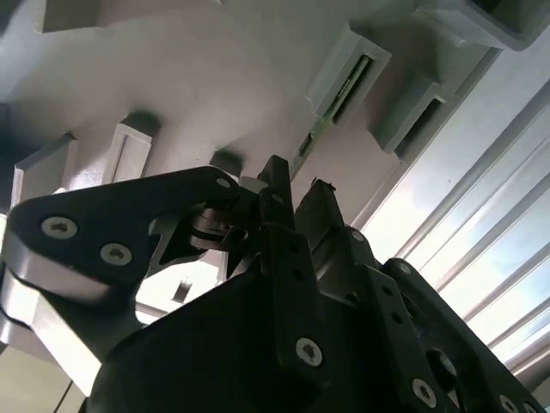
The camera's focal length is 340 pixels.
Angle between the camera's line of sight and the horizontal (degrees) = 58
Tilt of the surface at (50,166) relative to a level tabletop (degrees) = 88
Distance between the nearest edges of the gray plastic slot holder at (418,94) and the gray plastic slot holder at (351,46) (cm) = 2.0
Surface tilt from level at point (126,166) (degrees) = 4
